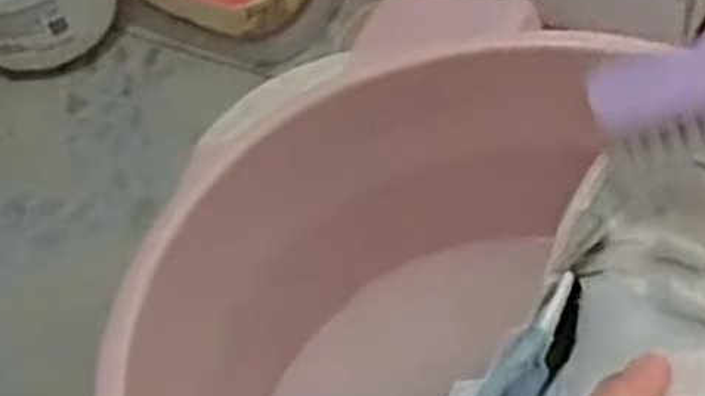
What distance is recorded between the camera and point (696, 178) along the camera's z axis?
16.93 inches

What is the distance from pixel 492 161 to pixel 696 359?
0.539ft

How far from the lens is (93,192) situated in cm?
65.1

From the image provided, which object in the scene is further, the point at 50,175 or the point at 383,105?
the point at 50,175

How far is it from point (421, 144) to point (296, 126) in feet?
0.196

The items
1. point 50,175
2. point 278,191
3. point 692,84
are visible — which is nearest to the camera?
point 692,84

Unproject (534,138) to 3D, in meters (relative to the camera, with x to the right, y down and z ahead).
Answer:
(0.083, -0.027, 0.506)

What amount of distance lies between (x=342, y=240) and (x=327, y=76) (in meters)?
0.076

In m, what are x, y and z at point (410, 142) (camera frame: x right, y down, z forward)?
(0.026, -0.025, 0.504)

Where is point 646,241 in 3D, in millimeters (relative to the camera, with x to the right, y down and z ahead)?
(114, 17, 422)

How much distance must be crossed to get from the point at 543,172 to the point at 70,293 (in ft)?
0.862

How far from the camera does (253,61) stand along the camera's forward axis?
27.84 inches

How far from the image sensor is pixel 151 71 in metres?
0.707

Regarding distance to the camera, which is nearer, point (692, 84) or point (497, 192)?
point (692, 84)

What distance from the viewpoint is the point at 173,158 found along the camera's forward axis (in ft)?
2.120

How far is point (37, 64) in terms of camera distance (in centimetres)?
71.8

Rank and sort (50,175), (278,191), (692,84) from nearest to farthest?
(692,84) < (278,191) < (50,175)

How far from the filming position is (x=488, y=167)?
0.512m

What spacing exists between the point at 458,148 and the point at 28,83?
12.89 inches

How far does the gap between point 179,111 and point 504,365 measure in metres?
0.365

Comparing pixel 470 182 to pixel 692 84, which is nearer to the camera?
pixel 692 84

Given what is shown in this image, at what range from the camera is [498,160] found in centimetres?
51.1

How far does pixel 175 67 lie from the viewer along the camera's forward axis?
71.0 cm
